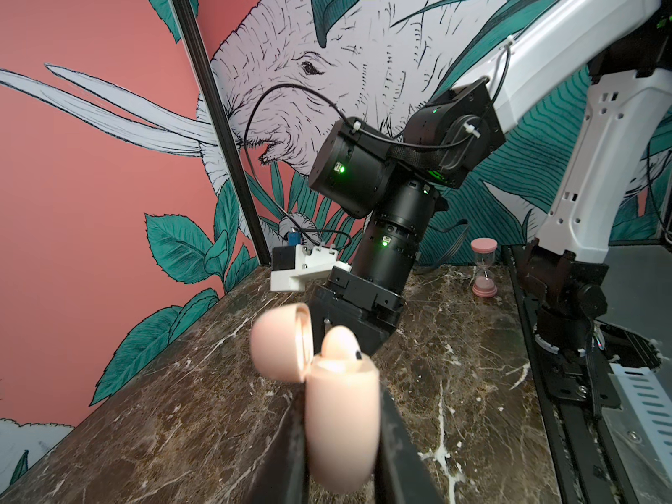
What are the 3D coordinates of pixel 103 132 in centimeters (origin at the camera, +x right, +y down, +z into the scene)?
(-48.4, -23.4, 59.0)

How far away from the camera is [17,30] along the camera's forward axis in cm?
48.0

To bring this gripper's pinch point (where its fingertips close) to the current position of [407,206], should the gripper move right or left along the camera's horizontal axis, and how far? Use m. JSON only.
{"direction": "right", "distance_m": 0.066}

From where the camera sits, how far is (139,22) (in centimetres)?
65.0

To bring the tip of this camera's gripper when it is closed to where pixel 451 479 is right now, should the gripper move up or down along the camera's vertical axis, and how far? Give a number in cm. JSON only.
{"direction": "down", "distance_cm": 18.4}

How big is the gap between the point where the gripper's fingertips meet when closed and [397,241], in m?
0.184

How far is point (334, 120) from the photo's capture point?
71.2 cm

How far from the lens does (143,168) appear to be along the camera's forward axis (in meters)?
0.660

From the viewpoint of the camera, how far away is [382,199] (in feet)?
0.884

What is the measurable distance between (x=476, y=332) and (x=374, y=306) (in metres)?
0.329

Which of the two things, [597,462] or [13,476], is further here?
[13,476]

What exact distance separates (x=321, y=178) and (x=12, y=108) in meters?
0.606

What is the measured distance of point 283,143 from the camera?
0.795 meters

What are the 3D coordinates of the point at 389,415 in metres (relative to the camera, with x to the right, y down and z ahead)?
(0.015, 0.042, 0.080)

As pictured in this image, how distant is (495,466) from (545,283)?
0.687 feet

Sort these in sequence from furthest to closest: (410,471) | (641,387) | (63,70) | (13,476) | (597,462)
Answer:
(63,70) > (13,476) > (641,387) > (597,462) > (410,471)

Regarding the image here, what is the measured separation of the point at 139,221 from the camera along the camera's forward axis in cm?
65.2

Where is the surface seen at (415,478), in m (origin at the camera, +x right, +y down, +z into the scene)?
(0.017, 0.045, 0.062)

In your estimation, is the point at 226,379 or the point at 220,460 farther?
the point at 226,379

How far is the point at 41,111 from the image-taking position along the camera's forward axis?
509mm

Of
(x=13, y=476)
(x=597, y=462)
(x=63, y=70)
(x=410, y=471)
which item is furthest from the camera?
(x=63, y=70)

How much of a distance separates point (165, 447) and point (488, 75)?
0.598 metres

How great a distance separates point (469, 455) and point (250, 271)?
2.564 ft

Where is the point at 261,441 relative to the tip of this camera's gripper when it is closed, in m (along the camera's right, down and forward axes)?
(-0.105, 0.199, 0.311)

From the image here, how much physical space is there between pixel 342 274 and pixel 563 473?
1.010ft

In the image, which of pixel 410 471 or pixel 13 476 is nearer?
pixel 410 471

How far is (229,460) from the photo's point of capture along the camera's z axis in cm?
39.2
